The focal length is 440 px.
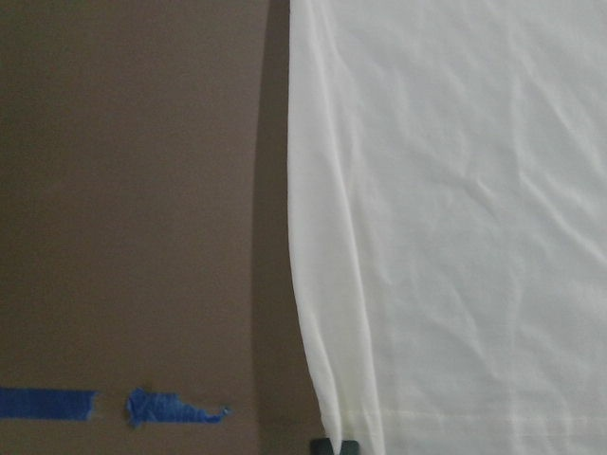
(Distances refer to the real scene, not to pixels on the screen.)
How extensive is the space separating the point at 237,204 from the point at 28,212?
0.077 m

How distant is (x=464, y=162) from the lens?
0.210 metres

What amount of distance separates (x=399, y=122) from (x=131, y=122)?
0.385ft

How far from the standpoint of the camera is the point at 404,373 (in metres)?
0.186

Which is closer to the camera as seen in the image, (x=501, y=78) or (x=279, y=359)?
(x=279, y=359)

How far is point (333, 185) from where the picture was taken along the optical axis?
0.192 meters

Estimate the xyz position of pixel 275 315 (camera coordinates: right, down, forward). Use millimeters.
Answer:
(-11, 34, 178)

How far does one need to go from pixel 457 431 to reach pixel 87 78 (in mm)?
212

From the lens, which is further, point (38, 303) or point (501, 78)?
point (501, 78)

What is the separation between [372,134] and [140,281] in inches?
4.62

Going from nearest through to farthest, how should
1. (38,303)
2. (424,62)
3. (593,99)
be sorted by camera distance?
(38,303)
(424,62)
(593,99)

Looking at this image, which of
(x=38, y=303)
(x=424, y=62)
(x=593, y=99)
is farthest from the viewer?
(x=593, y=99)

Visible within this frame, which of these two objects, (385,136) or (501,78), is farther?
(501,78)

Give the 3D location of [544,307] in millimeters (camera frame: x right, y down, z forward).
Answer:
(114, 37, 208)

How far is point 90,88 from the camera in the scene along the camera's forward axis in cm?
17.6

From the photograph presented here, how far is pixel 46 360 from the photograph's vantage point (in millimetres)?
156

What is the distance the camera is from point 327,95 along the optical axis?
7.82 inches

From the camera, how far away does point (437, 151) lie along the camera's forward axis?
0.681ft

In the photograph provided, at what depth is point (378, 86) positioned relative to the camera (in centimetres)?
20.6

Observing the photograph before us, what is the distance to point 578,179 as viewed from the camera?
22.4cm

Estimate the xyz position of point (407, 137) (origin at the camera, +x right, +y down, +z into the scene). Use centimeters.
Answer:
(4.8, -4.3, 20.5)

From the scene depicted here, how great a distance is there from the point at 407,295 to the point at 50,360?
0.463 ft

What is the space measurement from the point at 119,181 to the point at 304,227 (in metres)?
0.076
